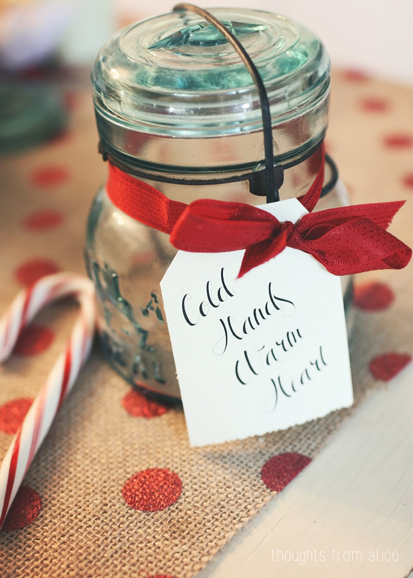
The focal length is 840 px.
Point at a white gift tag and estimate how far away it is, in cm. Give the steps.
Location: (256, 340)
Endpoints: (259, 434), (261, 206)
Size in the image = √((261 - 259)² + (434 - 206)²) = 228 px
Physical size ≈ 8.2 cm
Distance = focal length × physical size / size in the image = 840 × 8.2 / 228 = 30.2 cm
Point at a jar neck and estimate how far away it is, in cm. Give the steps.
Location: (210, 180)
Endpoints: (102, 157), (313, 178)
Size in the image = √((313 - 102)² + (178 - 157)²) = 212 px
Physical size ≈ 7.3 cm
Distance = focal length × physical size / size in the image = 840 × 7.3 / 212 = 28.9 cm
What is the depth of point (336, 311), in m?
0.307
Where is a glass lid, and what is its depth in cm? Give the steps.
Location: (207, 74)
Endpoints: (94, 82), (329, 65)
Size in the image = √((329 - 94)² + (82 - 65)²) = 236 px
Physical size ≈ 7.9 cm
Distance = focal length × physical size / size in the image = 840 × 7.9 / 236 = 28.1 cm
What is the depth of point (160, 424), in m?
0.337
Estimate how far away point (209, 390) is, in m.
0.305
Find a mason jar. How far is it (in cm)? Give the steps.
Location: (194, 156)
Endpoints: (109, 362), (256, 11)
Size in the image = √((256 - 109)² + (362 - 11)²) = 381 px
Physical size ≈ 13.1 cm
Distance = focal length × physical size / size in the image = 840 × 13.1 / 381 = 28.9 cm
